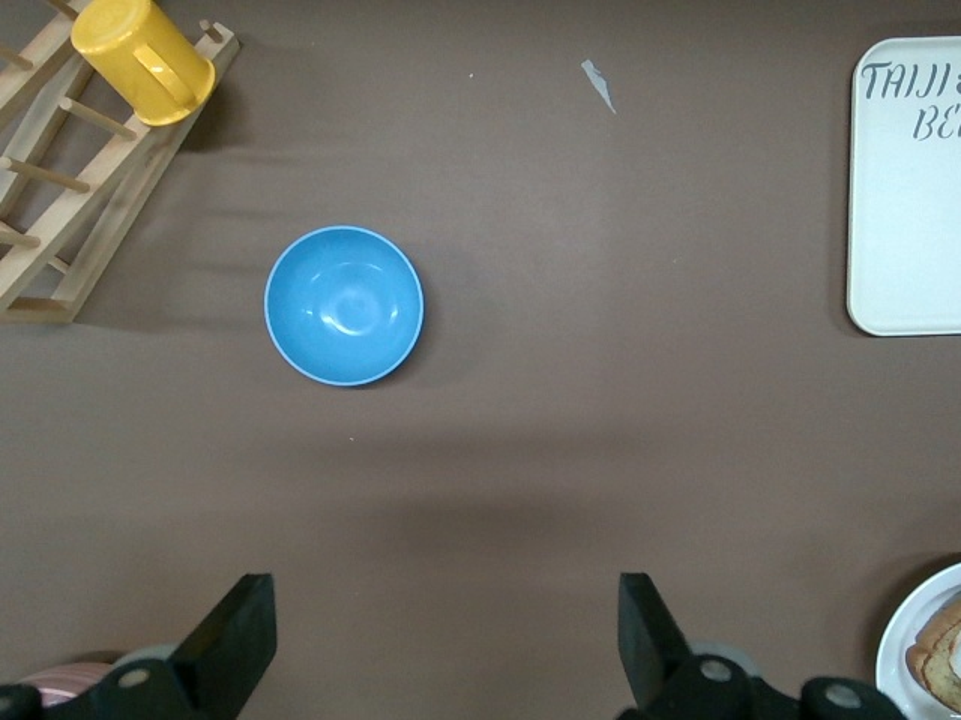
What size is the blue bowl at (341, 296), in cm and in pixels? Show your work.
Physical size ≈ 13.6 cm
Edges: (343, 227), (343, 384)
Apparent size = 384 − 227 = 157 px
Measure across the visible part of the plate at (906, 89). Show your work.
Physical size ≈ 26.7 cm
Edges: (903, 39), (903, 335)
Apparent size = 335 − 39 = 296 px
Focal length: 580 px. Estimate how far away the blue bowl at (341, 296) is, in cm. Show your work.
Depth = focal length × physical size / apparent size = 580 × 13.6 / 157 = 50.2 cm
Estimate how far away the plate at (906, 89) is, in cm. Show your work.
Depth = focal length × physical size / apparent size = 580 × 26.7 / 296 = 52.3 cm
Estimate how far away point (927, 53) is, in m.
0.522
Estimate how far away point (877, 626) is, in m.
0.571
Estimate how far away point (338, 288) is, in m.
0.529
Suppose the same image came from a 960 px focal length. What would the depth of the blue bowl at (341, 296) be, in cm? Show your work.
Depth = focal length × physical size / apparent size = 960 × 13.6 / 157 = 83.2 cm
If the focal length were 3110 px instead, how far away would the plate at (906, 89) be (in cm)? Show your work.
Depth = focal length × physical size / apparent size = 3110 × 26.7 / 296 = 280.5 cm
